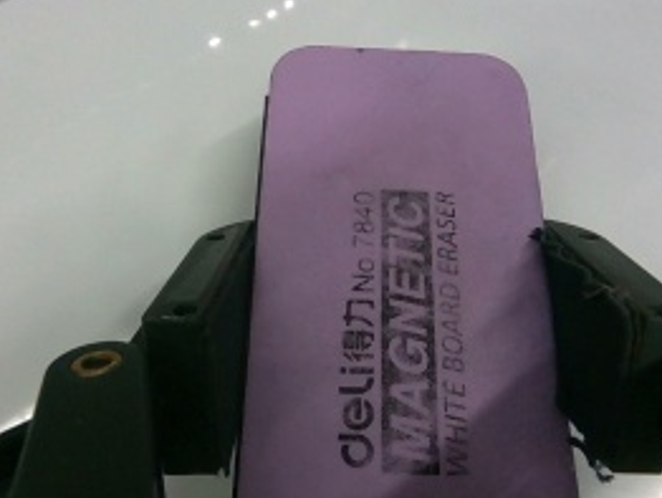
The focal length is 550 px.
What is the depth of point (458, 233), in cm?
8.8
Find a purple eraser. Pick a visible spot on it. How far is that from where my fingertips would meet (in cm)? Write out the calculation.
Where the fingertips would meet: at (390, 282), depth: about 11.4 cm
Purple eraser: at (405, 451), depth: about 7.5 cm
Ahead = object depth - fingertip depth = 7.5 - 11.4 = -3.9 cm
Right of the fingertips: about -0.1 cm
Down from the fingertips: about 2.1 cm
Straight-line distance = sqrt(ahead^2 + right^2 + down^2) = sqrt((-3.9)^2 + (-0.1)^2 + 2.1^2) = 4.4 cm
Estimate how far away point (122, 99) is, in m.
0.14
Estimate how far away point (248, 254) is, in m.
0.09
